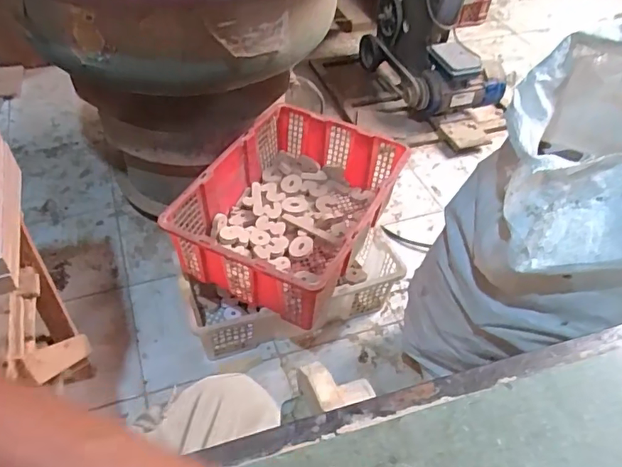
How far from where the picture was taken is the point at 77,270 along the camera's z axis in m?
1.29

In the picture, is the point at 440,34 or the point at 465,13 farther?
the point at 465,13

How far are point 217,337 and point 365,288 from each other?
1.113ft

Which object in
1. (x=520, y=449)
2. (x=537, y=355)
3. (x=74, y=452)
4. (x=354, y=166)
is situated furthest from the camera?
(x=354, y=166)

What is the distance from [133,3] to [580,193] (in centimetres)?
71.8

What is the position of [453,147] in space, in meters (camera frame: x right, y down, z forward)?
(0.455, -0.277, 1.678)

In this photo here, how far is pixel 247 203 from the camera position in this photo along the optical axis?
1204 mm

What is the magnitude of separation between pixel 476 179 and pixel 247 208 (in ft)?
1.77

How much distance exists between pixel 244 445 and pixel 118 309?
958 millimetres

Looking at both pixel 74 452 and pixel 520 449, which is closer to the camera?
pixel 74 452

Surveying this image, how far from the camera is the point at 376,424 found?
372 millimetres

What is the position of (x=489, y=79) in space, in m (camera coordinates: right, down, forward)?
(0.555, -0.480, 1.635)

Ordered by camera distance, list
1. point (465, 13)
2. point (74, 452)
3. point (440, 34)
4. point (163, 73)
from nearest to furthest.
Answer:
point (74, 452) < point (163, 73) < point (440, 34) < point (465, 13)

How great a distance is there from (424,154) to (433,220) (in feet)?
0.96

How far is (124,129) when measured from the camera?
1.16 metres

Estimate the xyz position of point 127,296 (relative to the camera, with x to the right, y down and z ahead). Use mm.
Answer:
(-449, 154, 1241)

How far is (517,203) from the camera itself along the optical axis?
68.4 centimetres

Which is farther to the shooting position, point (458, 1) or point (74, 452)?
point (458, 1)

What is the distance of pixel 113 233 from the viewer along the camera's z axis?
138.4 centimetres

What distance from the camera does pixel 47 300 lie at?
0.89 m

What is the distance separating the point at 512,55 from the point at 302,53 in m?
1.57

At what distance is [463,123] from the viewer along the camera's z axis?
1698mm

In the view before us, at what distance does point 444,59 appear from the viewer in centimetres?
162.8
